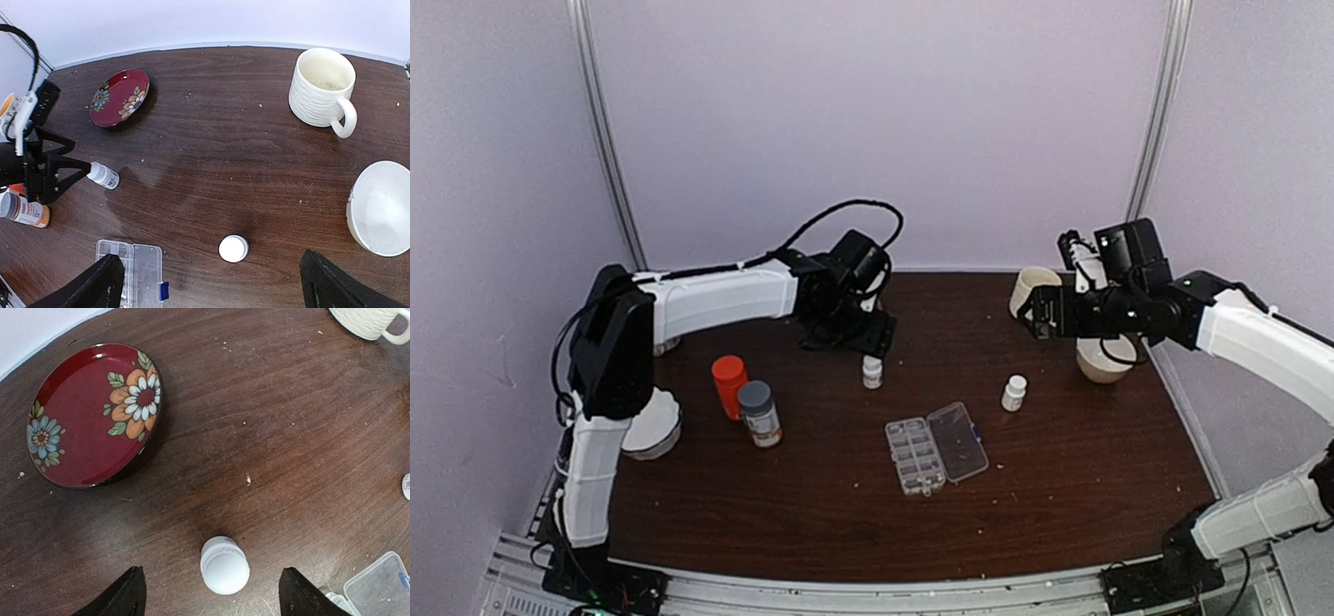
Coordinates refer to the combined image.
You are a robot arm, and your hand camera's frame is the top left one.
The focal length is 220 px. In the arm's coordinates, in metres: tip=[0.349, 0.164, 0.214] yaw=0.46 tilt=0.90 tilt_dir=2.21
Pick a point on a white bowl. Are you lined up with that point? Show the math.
White bowl: pixel (384, 208)
Where the gripper would land if lowered straight down: (242, 259)
Offset right in the picture ≈ 0.207 m
Offset up in the picture ≈ 0.036 m
Picture right, in the arm's axes = (cos(yaw), sin(yaw)) = (cos(0.46), sin(0.46)) = (0.896, 0.444)
Picture up, in the arm's axes = (-sin(yaw), cos(yaw)) = (-0.444, 0.896)
Move = offset right × picture right + offset up × picture up = 0.207 × (0.896, 0.444) + 0.036 × (-0.444, 0.896) = (0.169, 0.124) m
New position = tip + move = (0.349, 0.164) + (0.169, 0.124) = (0.518, 0.288) m
Length of the move = √(0.169² + 0.124²) = 0.210 m
Lined up (within 0.02 m)? 0.210 ≥ 0.02, so no
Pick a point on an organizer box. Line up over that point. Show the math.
Organizer box: pixel (131, 269)
Where the gripper would land if lowered straight down: (242, 259)
Offset right in the picture ≈ -0.170 m
Offset up in the picture ≈ -0.022 m
Picture right, in the arm's axes = (cos(yaw), sin(yaw)) = (cos(0.46), sin(0.46)) = (0.896, 0.444)
Picture up, in the arm's axes = (-sin(yaw), cos(yaw)) = (-0.444, 0.896)
Move = offset right × picture right + offset up × picture up = -0.170 × (0.896, 0.444) + (-0.022) × (-0.444, 0.896) = (-0.143, -0.095) m
New position = tip + move = (0.349, 0.164) + (-0.143, -0.095) = (0.206, 0.069) m
Length of the move = √((-0.143)² + (-0.095)²) = 0.172 m
Lined up before moving (within 0.02 m)? 0.172 ≥ 0.02, so no
